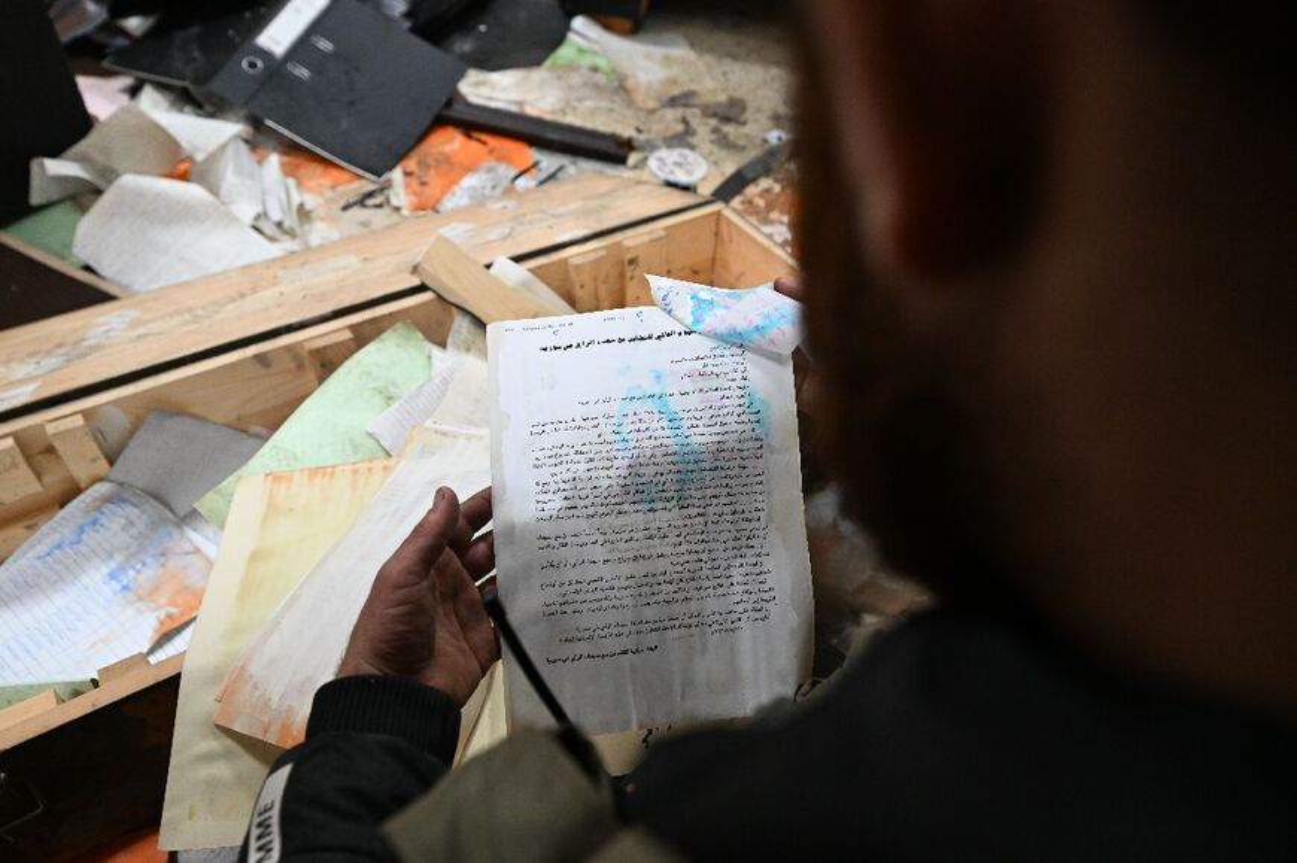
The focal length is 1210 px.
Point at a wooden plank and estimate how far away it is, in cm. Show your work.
Location: (474, 285)
Edges: (419, 258), (546, 316)
Apparent span = √((546 - 419)² + (316 - 258)²) = 140 px
Real span ≈ 15.0 cm
Depth = focal length × real span / apparent span = 1210 × 15.0 / 140 = 129.6 cm
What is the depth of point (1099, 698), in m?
0.540
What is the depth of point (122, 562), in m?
1.215
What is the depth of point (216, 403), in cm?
125.1
